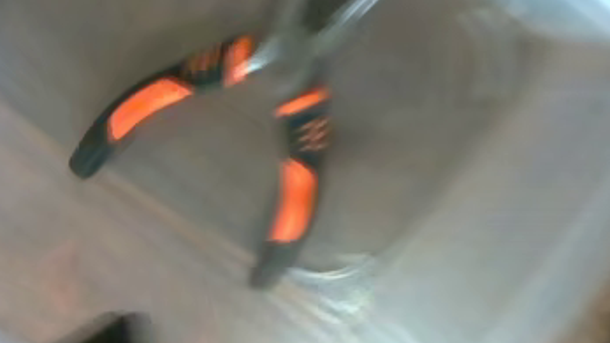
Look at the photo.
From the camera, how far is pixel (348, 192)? 26.0cm.
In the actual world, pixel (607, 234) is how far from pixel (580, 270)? 2.1cm.
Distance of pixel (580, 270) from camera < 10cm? No.
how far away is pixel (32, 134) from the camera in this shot 26.5cm.
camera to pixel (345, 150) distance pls 25.4cm.
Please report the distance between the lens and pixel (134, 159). 26.4cm.
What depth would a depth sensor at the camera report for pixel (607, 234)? 25.5cm.
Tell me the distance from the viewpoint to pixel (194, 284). 28.1cm.
